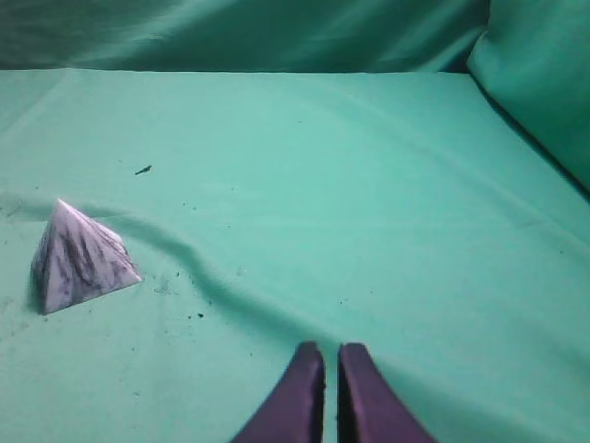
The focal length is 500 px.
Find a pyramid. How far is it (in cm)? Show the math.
Pixel: (80, 264)
Endpoints: (59, 199), (93, 297)
Apparent size = √((93 - 59)² + (297 - 199)²) = 104 px
True size ≈ 6.6 cm
Depth = focal length · true size / apparent size = 500 · 6.6 / 104 = 31.7 cm
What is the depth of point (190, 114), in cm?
56.5
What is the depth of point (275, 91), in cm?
62.4
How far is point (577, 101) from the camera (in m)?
0.467
